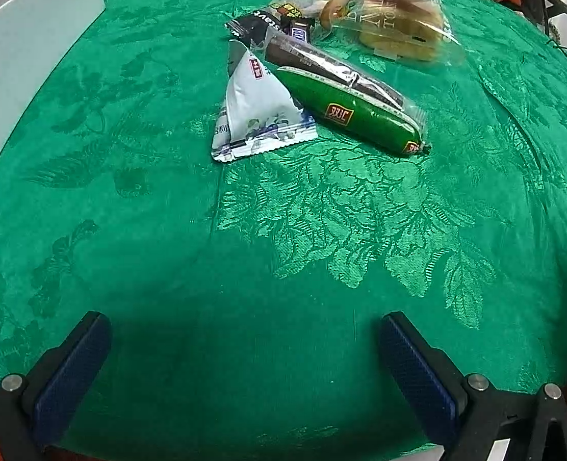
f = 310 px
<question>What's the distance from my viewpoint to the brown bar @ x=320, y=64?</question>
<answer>17.3 centimeters.</answer>
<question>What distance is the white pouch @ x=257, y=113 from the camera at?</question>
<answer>15.1 centimeters.</answer>
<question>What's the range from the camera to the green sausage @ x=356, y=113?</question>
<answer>16.2 centimeters.</answer>
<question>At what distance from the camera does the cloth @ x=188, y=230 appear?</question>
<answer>14.0 centimeters.</answer>
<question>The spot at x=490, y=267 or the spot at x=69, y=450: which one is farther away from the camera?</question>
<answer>The spot at x=490, y=267.</answer>
